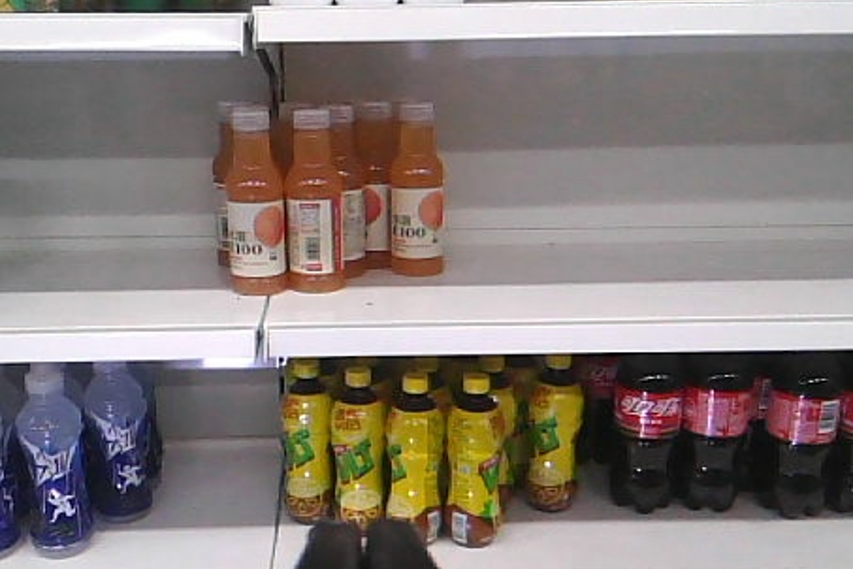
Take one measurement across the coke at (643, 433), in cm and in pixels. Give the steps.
Physical size ≈ 6.7 cm
Endpoints: (618, 432), (676, 435)
Size in pixels = √((676 − 618)² + (435 − 432)²) = 58 px
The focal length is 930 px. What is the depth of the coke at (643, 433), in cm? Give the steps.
Depth = focal length × physical size ÷ size in pixels = 930 × 6.7 ÷ 58 = 107.4 cm
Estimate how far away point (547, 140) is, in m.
1.211
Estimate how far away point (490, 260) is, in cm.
115.6
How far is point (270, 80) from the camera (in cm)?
118.1
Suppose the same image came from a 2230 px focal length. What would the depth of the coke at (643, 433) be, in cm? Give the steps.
Depth = focal length × physical size ÷ size in pixels = 2230 × 6.7 ÷ 58 = 257.6 cm
